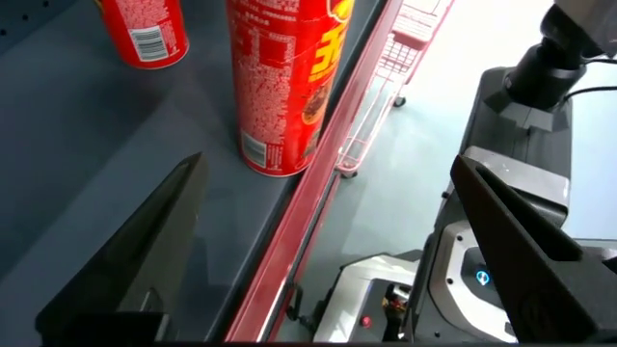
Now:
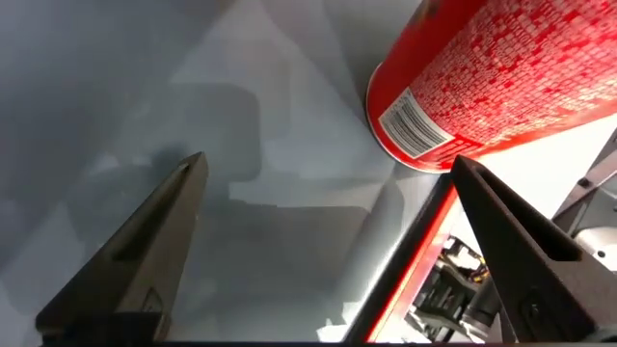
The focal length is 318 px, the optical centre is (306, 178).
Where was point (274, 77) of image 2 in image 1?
[184, 133]
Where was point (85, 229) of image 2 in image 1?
[66, 228]
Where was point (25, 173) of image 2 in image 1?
[28, 201]
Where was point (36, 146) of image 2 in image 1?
[36, 186]
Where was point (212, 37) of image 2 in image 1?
[147, 117]
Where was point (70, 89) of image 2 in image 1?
[59, 153]
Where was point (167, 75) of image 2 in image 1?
[119, 140]
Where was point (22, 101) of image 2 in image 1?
[28, 163]
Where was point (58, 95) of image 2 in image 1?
[51, 158]
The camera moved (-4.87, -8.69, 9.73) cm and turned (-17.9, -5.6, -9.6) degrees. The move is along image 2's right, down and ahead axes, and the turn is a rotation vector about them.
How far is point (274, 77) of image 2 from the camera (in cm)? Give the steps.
Same point in image 1: (184, 133)
Lens distortion: small
With the camera's turn undone = (184, 133) rotated by (17.9, 5.6, 9.6) degrees = (226, 7)
Shift in y = 7 − 77 = -70 px
Pixels from centre = 7 − 178 = -171 px
Depth = (focal length × move down − pixels from centre × move ahead) ÷ shift = (318 × (-8.69) − (-171) × 9.73) ÷ (-70) = (-2763.42 − (-1663.83)) ÷ (-70) = -1099.59 ÷ (-70) = 15.7 cm
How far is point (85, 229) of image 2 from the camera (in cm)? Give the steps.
Same point in image 1: (66, 228)
Lens distortion: small
With the camera's turn undone = (66, 228) rotated by (17.9, 5.6, 9.6) degrees = (111, 92)
Shift in y = 92 − 229 = -137 px
Pixels from centre = 92 − 178 = -86 px
Depth = (focal length × move down − pixels from centre × move ahead) ÷ shift = (318 × (-8.69) − (-86) × 9.73) ÷ (-137) = (-2763.42 − (-836.78)) ÷ (-137) = -1926.64 ÷ (-137) = 14.1 cm
